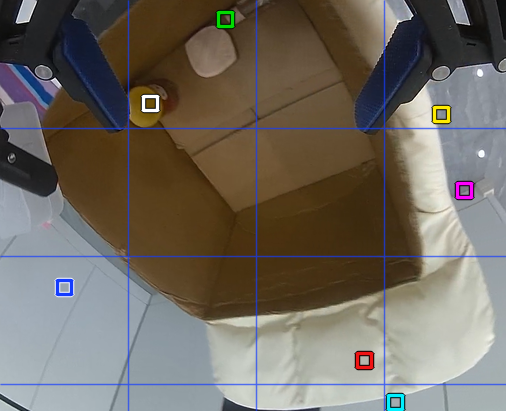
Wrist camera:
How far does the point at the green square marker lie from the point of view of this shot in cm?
27.9
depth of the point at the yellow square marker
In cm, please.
68.3
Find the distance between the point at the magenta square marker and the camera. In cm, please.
83.6
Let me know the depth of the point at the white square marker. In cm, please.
31.0
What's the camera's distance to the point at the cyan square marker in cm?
51.9
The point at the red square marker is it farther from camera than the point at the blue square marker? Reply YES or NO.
NO
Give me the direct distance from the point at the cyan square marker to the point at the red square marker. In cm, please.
40.5
